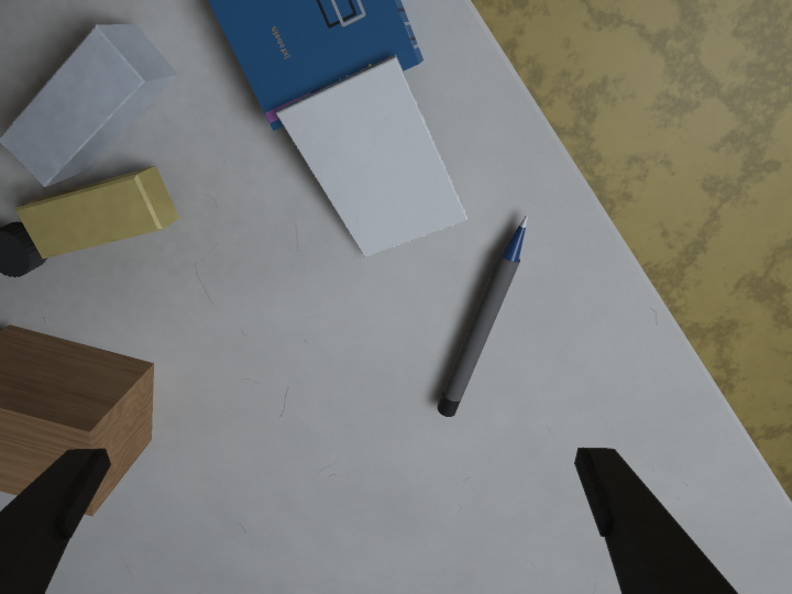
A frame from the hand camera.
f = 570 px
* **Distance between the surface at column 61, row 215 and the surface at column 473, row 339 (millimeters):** 212 mm
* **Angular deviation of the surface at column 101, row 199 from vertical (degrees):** 90°
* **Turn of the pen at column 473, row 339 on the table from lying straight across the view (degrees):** 74°
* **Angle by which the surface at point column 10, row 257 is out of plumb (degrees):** 90°
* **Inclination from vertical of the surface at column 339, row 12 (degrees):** 90°
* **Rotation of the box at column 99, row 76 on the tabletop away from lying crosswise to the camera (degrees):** 38°
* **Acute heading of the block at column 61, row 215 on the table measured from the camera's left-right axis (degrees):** 16°
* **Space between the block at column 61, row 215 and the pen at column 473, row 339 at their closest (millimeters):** 158 mm
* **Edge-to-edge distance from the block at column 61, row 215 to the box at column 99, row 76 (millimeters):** 6 mm
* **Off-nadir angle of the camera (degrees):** 27°
